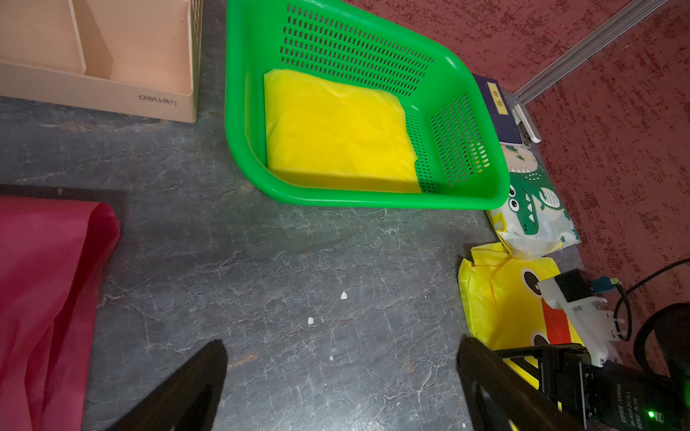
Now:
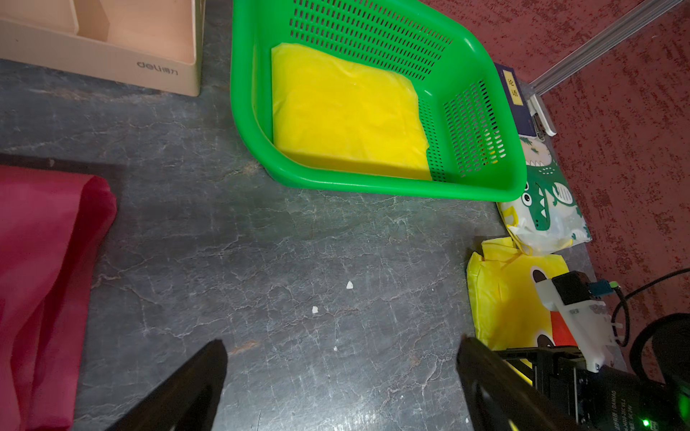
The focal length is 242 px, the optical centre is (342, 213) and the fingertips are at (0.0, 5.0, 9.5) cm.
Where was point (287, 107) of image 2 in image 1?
[279, 129]
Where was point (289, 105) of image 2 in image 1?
[281, 127]
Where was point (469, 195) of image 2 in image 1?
[456, 205]
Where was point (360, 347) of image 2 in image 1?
[355, 356]
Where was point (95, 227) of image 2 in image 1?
[101, 250]
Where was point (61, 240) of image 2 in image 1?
[70, 263]
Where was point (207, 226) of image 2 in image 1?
[206, 244]
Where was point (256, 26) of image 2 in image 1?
[249, 55]
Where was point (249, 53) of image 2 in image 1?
[242, 84]
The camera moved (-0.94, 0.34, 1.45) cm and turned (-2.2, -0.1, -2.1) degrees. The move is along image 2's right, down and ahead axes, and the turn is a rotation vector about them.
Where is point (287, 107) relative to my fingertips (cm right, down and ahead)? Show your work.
In image 1: (279, 129)
Lens distortion: small
With the camera's turn undone = (279, 129) rotated by (2.2, 0.1, 2.1) degrees = (282, 116)
Parallax in y = 116 - 107 = 9 px, too small to triangulate
Estimated depth: about 28.4 cm
Right of the camera: about -6.5 cm
Down from the camera: about -11.7 cm
Offset = (right, down, depth) - fingertips = (-6.5, -11.7, 28.4) - (0.0, 5.0, 9.5) = (-6.5, -16.7, 18.9) cm
Between the fingers? no
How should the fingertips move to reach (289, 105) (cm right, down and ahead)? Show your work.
In image 1: (281, 127)
Lens distortion: small
With the camera's turn undone = (281, 127) rotated by (2.2, 0.1, 2.1) degrees = (284, 114)
Parallax in y = 114 - 105 = 9 px, too small to triangulate
Estimated depth: about 28.5 cm
Right of the camera: about -6.2 cm
Down from the camera: about -11.9 cm
Offset = (right, down, depth) - fingertips = (-6.2, -11.9, 28.5) - (0.0, 5.0, 9.5) = (-6.2, -16.9, 19.0) cm
Between the fingers? no
